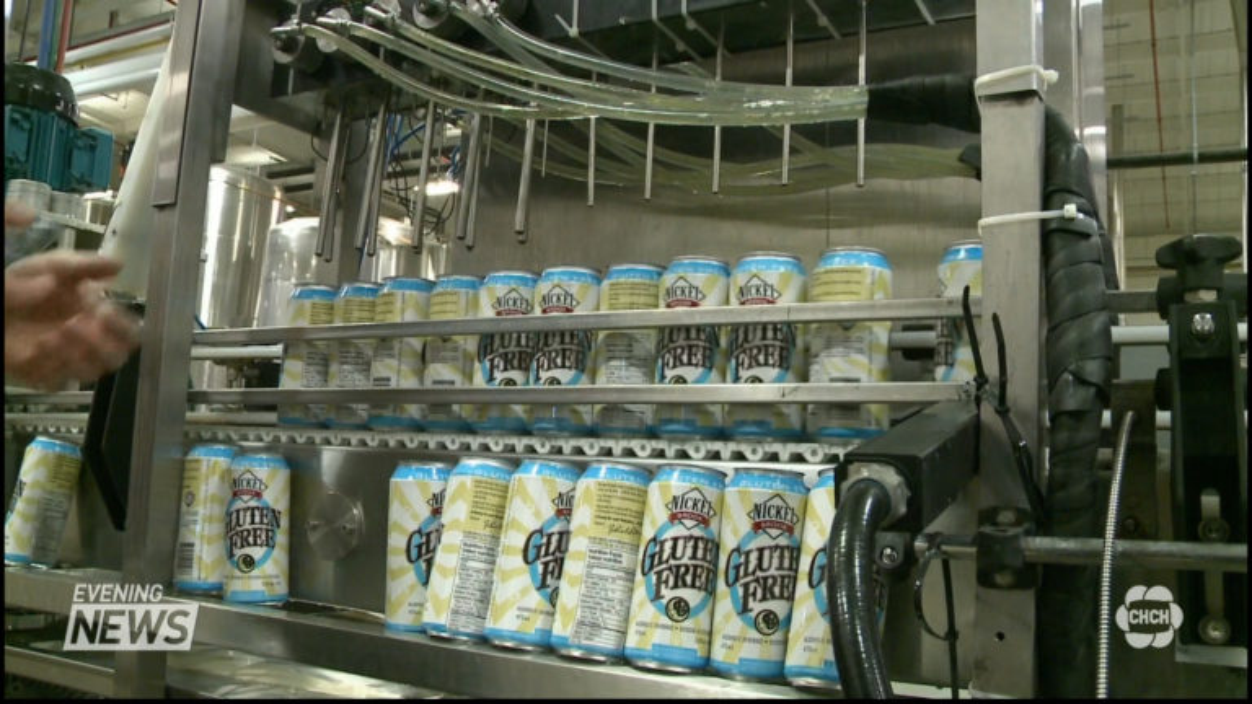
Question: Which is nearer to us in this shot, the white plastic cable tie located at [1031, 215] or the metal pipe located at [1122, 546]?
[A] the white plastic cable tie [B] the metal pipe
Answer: [B]

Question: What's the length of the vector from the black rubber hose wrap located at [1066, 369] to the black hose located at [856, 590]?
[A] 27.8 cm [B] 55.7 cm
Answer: [A]

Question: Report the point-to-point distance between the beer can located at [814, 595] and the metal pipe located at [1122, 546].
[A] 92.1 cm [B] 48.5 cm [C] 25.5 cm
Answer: [C]

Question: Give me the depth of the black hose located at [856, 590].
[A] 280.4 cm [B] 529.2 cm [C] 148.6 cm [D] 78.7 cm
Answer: [D]

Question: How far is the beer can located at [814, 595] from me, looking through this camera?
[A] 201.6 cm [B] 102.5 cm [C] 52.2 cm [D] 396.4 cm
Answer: [B]

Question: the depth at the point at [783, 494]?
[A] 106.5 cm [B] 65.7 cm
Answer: [A]

